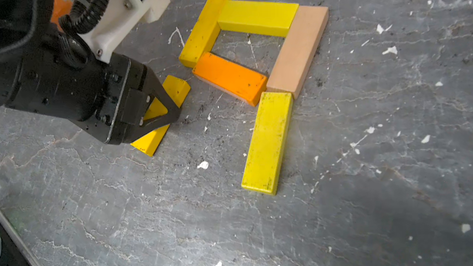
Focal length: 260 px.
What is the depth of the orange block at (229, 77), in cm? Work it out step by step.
Real span: about 3.0 cm
Edge pixels: (223, 90), (236, 64)
Span in pixels = sqrt((236 - 223)^2 + (90 - 64)^2) = 29 px
Depth = focal length * real span / span in pixels = 260 * 3.0 / 29 = 26.9 cm
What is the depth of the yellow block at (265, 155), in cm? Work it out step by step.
Real span: about 8.9 cm
Edge pixels: (258, 191), (280, 92)
Span in pixels = sqrt((280 - 258)^2 + (191 - 92)^2) = 101 px
Depth = focal length * real span / span in pixels = 260 * 8.9 / 101 = 22.9 cm
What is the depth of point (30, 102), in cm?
17.4
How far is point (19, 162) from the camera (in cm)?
40.2
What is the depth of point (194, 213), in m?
0.256
